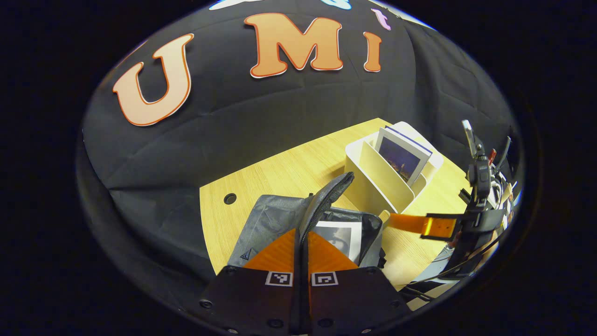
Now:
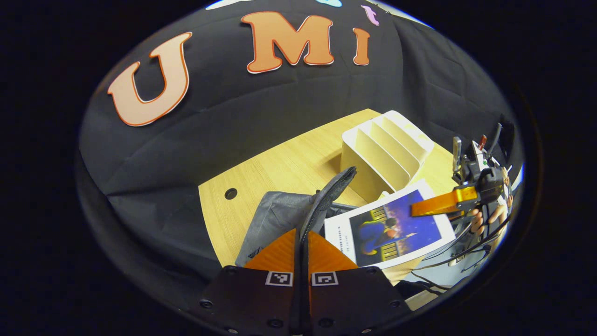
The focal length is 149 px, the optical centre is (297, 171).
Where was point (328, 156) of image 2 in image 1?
[331, 167]
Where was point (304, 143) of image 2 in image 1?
[309, 151]
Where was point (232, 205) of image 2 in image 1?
[229, 209]
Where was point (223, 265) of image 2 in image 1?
[218, 266]
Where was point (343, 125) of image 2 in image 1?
[351, 134]
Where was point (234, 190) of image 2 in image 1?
[233, 195]
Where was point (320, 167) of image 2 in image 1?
[321, 178]
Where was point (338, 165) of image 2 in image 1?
hidden
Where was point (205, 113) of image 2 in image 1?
[208, 117]
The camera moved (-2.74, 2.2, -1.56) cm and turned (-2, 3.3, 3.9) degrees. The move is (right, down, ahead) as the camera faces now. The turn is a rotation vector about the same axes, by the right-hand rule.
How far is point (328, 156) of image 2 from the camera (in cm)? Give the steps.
In image 1: (331, 167)
Lens distortion: small
With the camera's turn undone = (331, 167) rotated by (2, -3.3, -3.9) degrees = (322, 160)
Shift in x = 322 - 328 = -6 px, too small to triangulate
Depth by eye ≈ 62.6 cm
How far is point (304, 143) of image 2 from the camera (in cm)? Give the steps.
In image 1: (309, 151)
Lens distortion: small
With the camera's turn undone = (309, 151) rotated by (2, -3.3, -3.9) degrees = (299, 145)
Shift in x = 299 - 304 = -5 px, too small to triangulate
Depth by eye ≈ 70.4 cm
